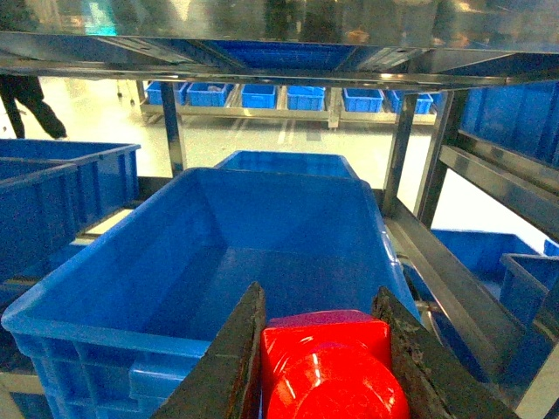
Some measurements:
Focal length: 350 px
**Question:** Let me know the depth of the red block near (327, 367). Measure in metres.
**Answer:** It's about 0.066 m away.

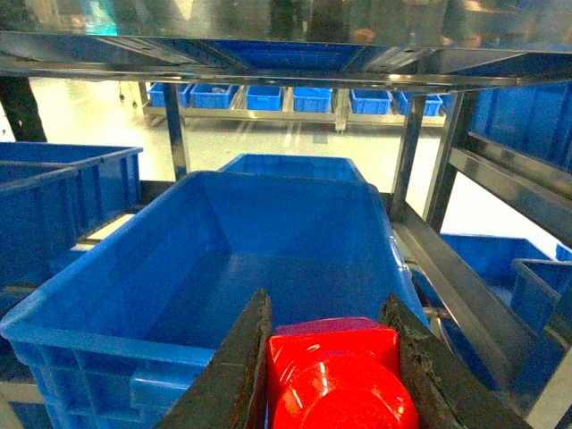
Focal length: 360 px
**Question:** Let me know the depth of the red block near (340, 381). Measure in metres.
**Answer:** It's about 0.067 m away.

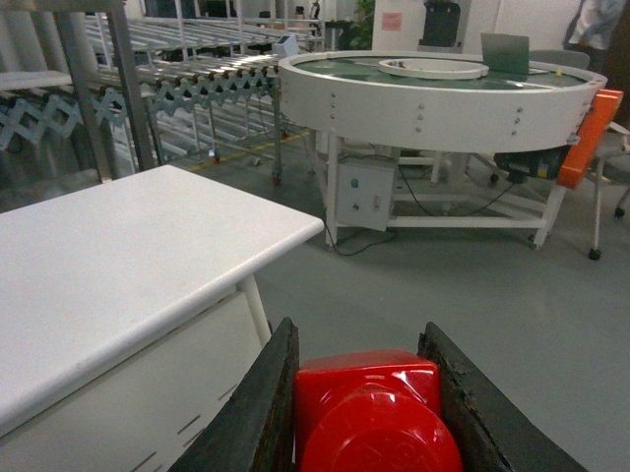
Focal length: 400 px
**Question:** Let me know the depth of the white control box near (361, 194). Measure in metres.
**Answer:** It's about 1.834 m away.

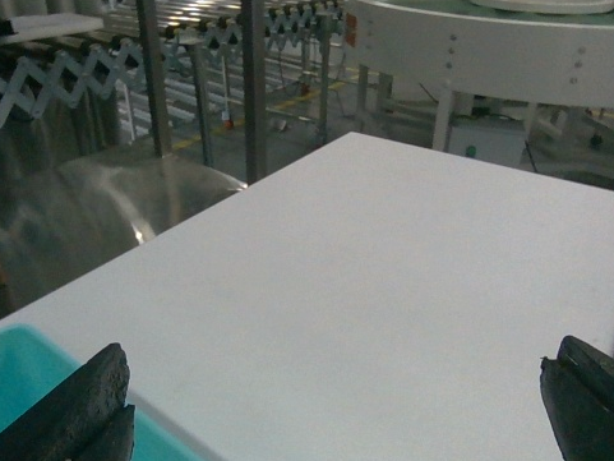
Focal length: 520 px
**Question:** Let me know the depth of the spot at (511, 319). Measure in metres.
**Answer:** It's about 0.508 m away.

